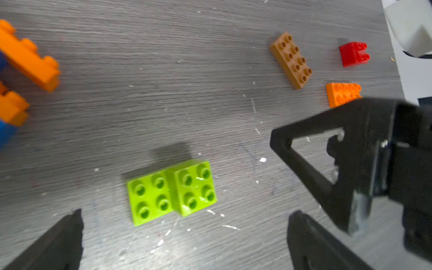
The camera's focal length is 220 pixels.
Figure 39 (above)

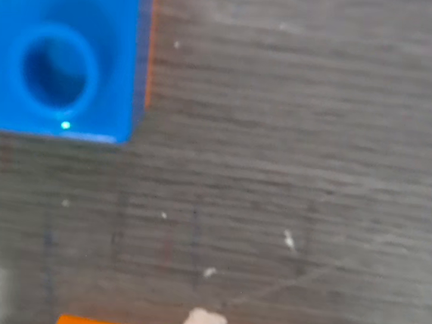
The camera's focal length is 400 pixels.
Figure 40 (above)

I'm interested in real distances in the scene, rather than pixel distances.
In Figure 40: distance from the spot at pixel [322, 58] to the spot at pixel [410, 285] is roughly 2 in
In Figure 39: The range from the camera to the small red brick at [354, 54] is 14 in.
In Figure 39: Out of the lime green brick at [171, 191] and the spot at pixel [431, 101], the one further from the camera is the spot at pixel [431, 101].
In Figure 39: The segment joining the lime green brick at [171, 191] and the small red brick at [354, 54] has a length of 13 in.
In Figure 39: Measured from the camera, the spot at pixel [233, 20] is 10 in away.
